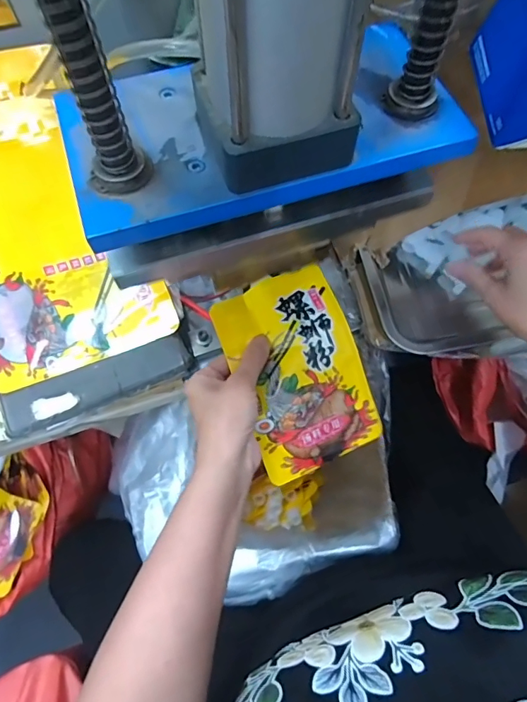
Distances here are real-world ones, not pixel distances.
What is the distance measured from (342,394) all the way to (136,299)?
0.721 feet

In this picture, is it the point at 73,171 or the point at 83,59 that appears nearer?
the point at 83,59

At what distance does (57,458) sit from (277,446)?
41.1cm

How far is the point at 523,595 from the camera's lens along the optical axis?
0.242m

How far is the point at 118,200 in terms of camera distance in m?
0.244

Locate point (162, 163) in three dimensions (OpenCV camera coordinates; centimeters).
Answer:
(-5.8, -10.8, 25.5)

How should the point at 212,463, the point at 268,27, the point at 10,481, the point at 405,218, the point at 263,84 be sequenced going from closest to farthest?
the point at 268,27
the point at 263,84
the point at 212,463
the point at 405,218
the point at 10,481

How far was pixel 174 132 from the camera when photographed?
26.4 cm

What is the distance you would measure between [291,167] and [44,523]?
572mm

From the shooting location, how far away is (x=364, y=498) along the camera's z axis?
572 millimetres

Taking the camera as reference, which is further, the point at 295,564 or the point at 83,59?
the point at 295,564

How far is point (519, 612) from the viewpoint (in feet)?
0.768

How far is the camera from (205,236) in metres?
0.296

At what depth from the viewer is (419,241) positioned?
487mm

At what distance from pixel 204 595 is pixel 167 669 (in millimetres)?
45

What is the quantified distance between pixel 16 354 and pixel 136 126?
0.835ft

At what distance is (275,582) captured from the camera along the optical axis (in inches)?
18.68

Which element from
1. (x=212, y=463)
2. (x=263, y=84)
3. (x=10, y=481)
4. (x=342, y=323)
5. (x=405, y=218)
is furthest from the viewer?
(x=10, y=481)

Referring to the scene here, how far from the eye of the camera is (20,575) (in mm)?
566

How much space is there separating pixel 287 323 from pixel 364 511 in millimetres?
300

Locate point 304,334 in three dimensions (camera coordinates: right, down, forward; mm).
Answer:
(37, -15, 393)

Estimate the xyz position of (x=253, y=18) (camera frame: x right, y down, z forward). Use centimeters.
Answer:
(-0.4, -13.3, 17.8)

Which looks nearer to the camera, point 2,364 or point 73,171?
point 73,171
